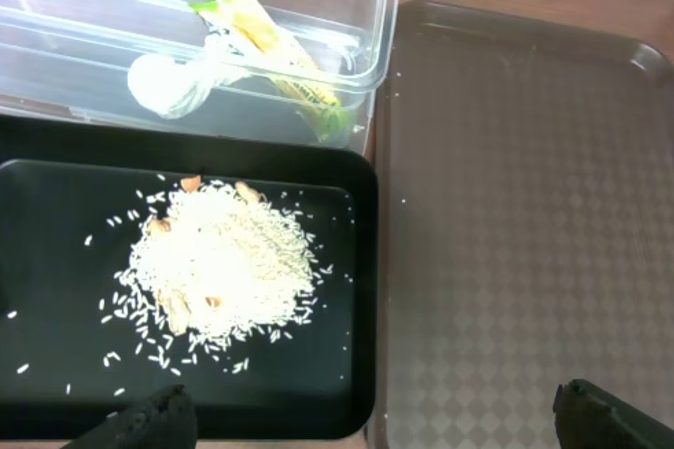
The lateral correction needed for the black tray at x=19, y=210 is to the left.
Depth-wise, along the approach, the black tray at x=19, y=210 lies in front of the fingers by 204 mm.
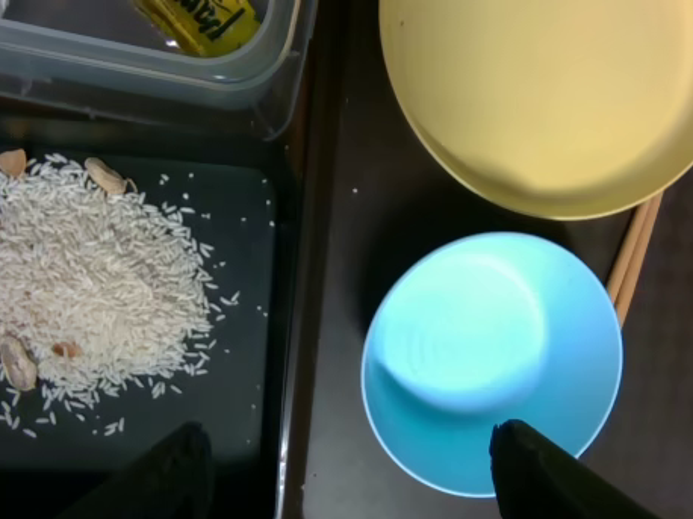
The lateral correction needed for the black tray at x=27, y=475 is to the left.
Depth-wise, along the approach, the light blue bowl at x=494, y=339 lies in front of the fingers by 148 mm.
